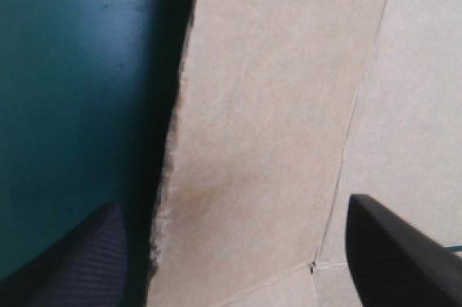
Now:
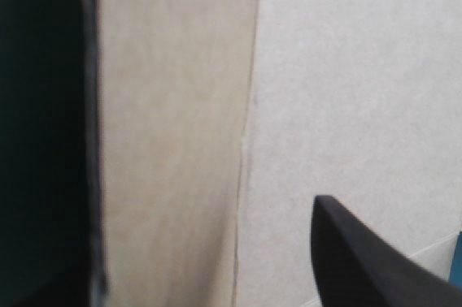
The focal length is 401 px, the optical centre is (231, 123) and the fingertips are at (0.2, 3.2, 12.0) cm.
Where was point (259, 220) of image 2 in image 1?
[359, 162]
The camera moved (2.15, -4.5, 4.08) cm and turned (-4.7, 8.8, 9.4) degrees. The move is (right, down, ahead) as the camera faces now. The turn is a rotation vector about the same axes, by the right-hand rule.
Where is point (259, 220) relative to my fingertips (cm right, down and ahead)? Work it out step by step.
Match in image 1: (359, 162)
Lens distortion: small
With the camera's turn undone = (359, 162) rotated by (4.7, -8.8, -9.4) degrees = (296, 113)
Disparity in y = 113 - 220 = -107 px
Pixels from centre = 113 - 123 = -10 px
Depth = (focal length · move down - pixels from centre · move ahead) / disparity = (401 · (-4.5) - (-10) · 4.08) / (-107) = (-1804.5 - (-40.8)) / (-107) = -1763.7 / (-107) = 16.5 cm
Right of the camera = (x - centre x) · depth / focal length = (259 - 231) · 16.5 / 401 = 1.2 cm
Down from the camera = (y - centre y) · depth / focal length = (220 - 123) · 16.5 / 401 = 4.0 cm
From the fingertips = (right, down, depth) - fingertips = (1.2, 4.0, 16.5) - (0.2, 3.2, 12.0) = (1.0, 0.8, 4.5) cm
If I closed now, would that point be between the fingertips? no
